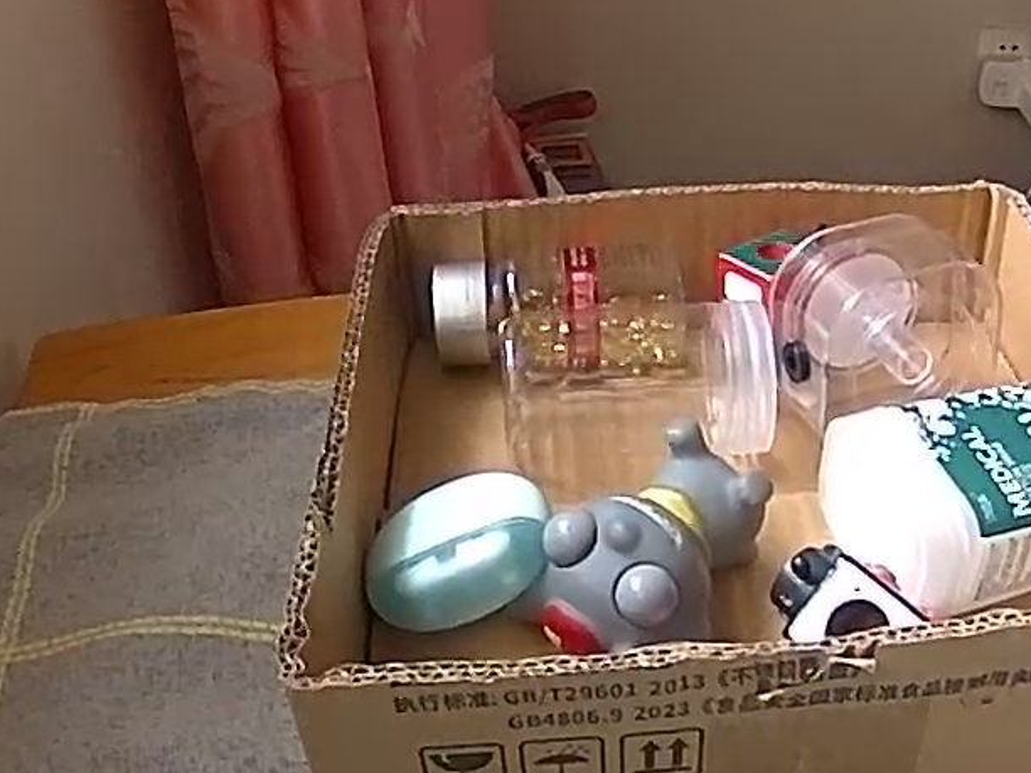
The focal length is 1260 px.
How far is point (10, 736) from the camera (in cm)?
38.1
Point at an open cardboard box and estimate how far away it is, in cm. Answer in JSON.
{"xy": [731, 746], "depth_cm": 29.8}
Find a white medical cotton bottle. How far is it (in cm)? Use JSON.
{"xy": [984, 485], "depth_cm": 33.8}
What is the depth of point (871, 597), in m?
0.306
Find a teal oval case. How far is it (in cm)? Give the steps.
Location: (450, 551)
Endpoints: (430, 488), (486, 618)
Span in the image = sqrt((486 - 430)^2 + (618 - 488)^2) = 142 px
Physical span ≈ 4.4 cm
Depth = focal length * physical span / span in the image = 1260 * 4.4 / 142 = 39.0 cm
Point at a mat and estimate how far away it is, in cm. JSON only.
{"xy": [157, 746], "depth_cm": 37.0}
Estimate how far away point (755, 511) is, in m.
0.357
